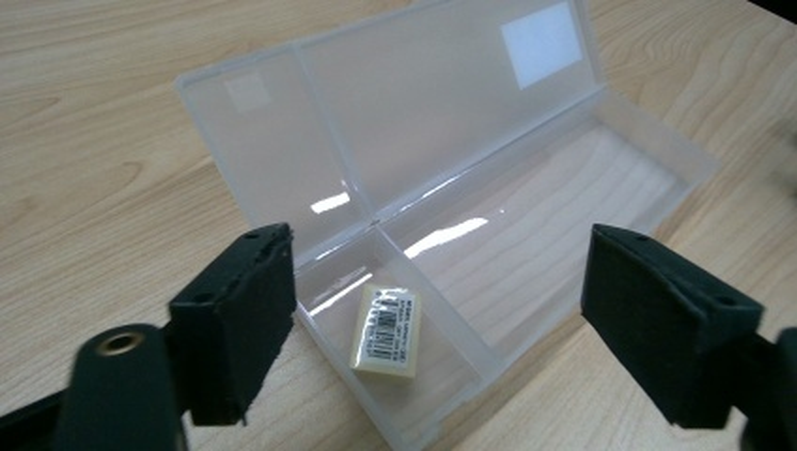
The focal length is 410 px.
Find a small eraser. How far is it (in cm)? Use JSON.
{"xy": [384, 333], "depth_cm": 14.7}
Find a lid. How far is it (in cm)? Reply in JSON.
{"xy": [405, 104], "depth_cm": 16.7}
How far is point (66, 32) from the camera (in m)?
0.236
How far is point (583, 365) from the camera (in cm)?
16.0
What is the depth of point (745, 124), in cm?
26.6
